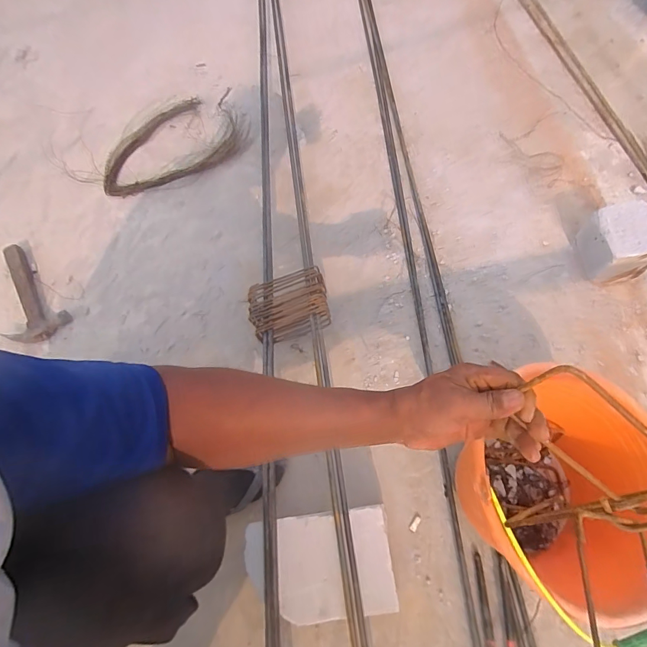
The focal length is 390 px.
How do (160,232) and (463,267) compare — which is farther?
(160,232)

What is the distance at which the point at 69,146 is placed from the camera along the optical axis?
1324 millimetres

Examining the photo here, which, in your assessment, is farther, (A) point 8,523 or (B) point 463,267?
(B) point 463,267

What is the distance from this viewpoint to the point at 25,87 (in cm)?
145.8

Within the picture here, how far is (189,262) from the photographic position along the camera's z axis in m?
1.10

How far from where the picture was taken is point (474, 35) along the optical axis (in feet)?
4.54

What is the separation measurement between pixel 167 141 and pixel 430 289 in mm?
952

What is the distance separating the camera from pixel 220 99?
1.20 m

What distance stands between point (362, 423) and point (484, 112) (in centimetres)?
120.5

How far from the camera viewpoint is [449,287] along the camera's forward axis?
2.949 ft

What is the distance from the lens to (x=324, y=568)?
60.6 centimetres

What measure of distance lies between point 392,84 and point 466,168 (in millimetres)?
460

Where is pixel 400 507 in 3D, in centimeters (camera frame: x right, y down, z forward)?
(14.6, 33.7, 71.7)

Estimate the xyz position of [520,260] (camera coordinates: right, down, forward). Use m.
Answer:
(0.481, -0.155, 0.910)

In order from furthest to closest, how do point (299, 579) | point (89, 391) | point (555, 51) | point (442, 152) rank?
1. point (555, 51)
2. point (442, 152)
3. point (299, 579)
4. point (89, 391)

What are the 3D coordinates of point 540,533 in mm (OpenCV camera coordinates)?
(372, 356, 645)

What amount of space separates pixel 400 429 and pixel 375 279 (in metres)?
0.63

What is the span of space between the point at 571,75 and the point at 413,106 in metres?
0.53

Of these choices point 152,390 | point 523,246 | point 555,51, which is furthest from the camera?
point 555,51

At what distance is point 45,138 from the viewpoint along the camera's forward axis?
131.7 cm

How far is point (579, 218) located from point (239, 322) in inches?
34.47

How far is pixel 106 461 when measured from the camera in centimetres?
28.9

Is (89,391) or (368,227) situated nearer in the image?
(89,391)
